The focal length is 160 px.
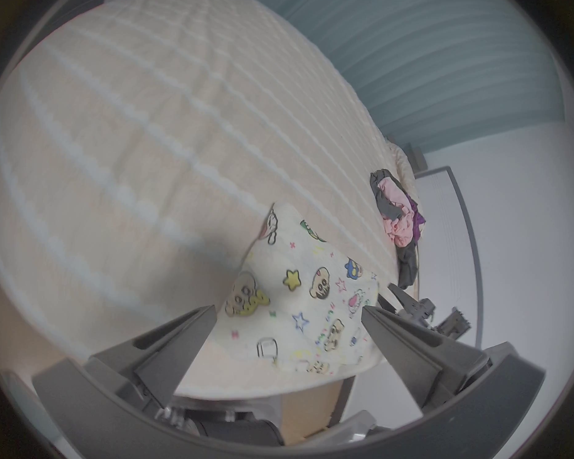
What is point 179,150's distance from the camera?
0.491 ft

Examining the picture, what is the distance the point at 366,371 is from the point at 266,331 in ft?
1.503

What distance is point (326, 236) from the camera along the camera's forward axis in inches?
11.54

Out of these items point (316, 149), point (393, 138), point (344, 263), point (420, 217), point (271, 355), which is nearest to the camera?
point (271, 355)

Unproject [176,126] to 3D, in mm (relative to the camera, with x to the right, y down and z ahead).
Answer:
(-132, -125, 148)

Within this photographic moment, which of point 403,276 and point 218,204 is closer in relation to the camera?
point 218,204

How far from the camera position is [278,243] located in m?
0.172

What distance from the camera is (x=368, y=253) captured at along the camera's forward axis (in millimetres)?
406

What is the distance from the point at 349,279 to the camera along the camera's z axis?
24.7 centimetres

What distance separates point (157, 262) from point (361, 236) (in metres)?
0.417

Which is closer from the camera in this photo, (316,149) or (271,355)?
(271,355)

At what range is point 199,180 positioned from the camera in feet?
0.530

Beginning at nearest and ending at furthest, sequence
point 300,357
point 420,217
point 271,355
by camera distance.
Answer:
point 271,355, point 300,357, point 420,217

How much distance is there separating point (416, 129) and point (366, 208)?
1.529m

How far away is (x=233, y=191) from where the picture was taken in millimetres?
188

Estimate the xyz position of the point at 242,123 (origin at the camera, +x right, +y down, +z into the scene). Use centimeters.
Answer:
(-6.7, -16.1, 21.2)

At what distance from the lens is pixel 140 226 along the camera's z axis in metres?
0.117

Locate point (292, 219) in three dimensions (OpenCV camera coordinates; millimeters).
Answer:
(7, -12, 195)

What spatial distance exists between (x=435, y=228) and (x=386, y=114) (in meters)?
1.060

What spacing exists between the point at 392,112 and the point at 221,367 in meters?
1.805

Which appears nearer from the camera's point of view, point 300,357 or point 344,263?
point 300,357

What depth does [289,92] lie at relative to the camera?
0.309m

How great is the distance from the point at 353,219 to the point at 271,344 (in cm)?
32.7
